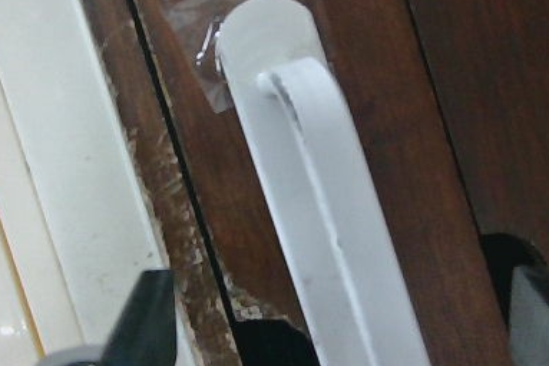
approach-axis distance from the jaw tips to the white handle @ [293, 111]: 1.4 cm
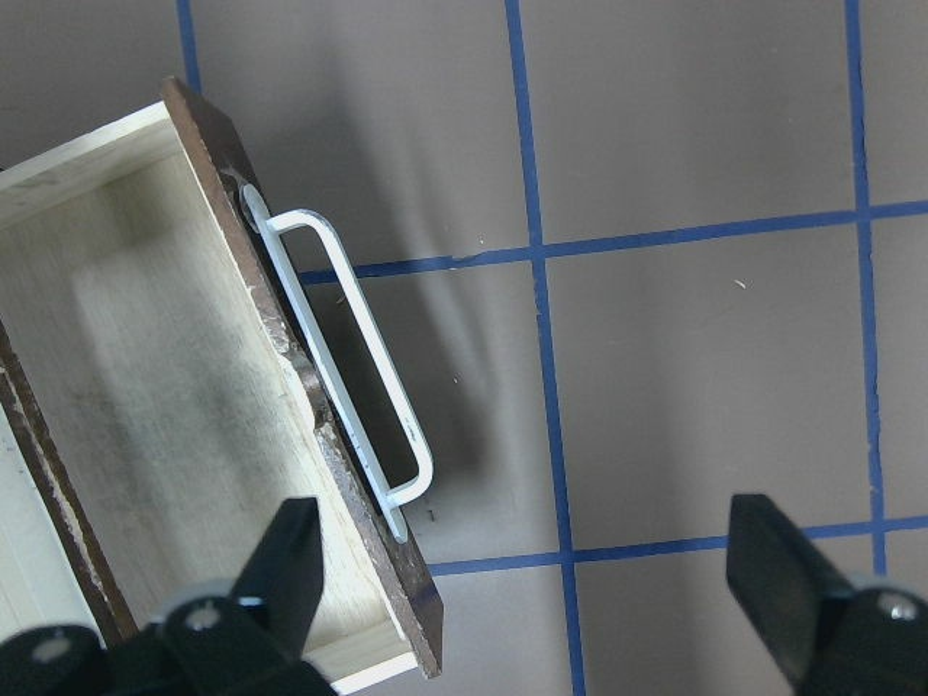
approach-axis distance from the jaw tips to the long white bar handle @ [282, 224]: 20.2 cm
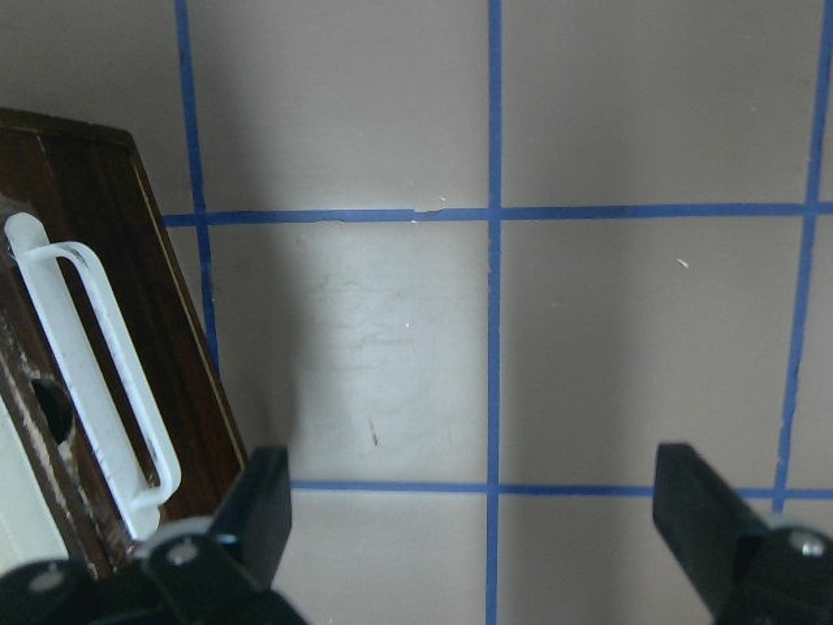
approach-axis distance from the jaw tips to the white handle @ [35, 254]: 17.9 cm
